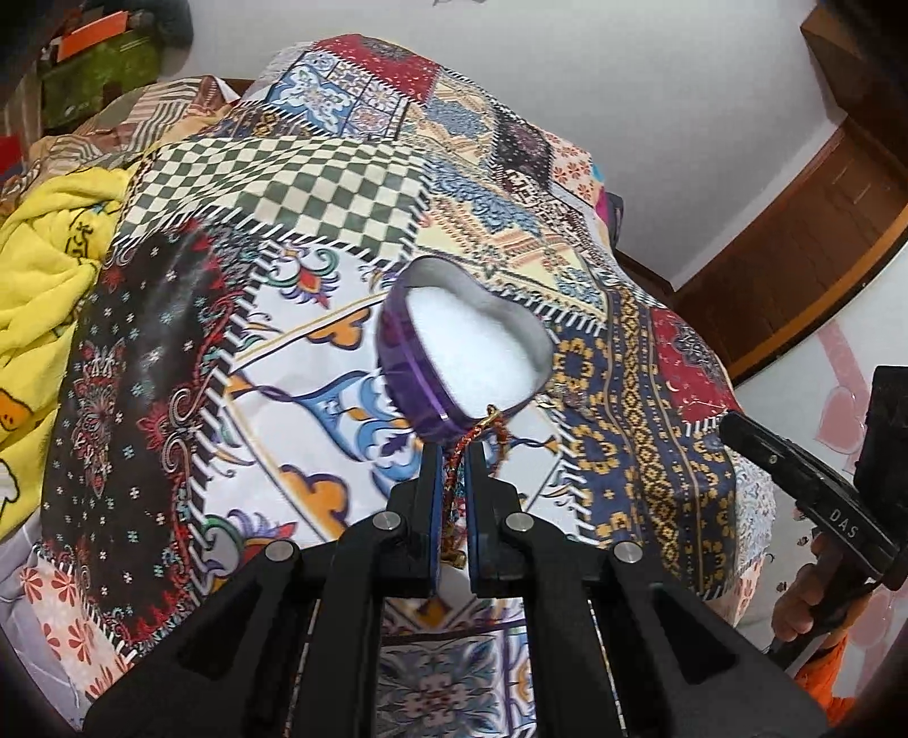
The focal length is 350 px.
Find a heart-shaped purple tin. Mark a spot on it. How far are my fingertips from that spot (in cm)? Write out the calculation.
Where the fingertips would meet: pixel (455, 456), depth ≈ 13.1 cm
Heart-shaped purple tin: pixel (431, 391), depth ≈ 14.8 cm
Forward = object depth - fingertip depth = 14.8 - 13.1 = 1.7 cm
Right of the fingertips ≈ -1.0 cm
Down from the fingertips ≈ -2.4 cm
Distance = √(forward² + right² + down²) = √(1.7² + (-1.0)² + (-2.4)²) = 3.1 cm
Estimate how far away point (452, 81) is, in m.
0.531
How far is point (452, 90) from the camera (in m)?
0.527
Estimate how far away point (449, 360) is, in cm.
16.7
